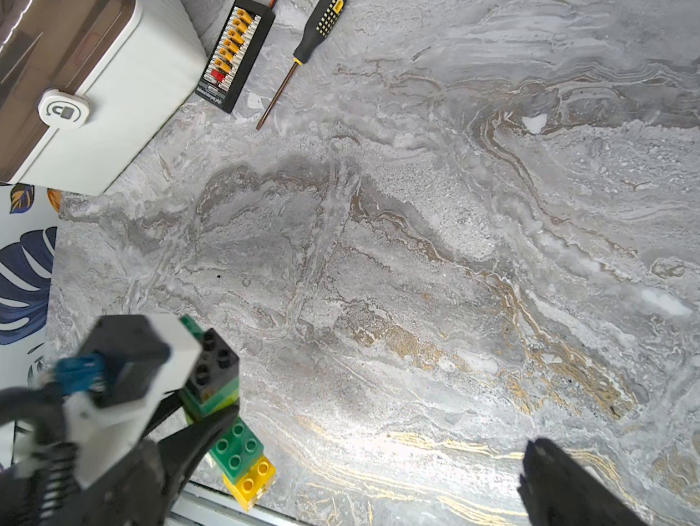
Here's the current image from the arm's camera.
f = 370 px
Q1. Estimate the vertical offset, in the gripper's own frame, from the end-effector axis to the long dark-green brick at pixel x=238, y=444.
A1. Down by 17.8 centimeters

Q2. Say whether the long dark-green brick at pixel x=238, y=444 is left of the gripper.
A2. Yes

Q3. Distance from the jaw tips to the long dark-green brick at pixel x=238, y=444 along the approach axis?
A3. Approximately 14.1 centimeters

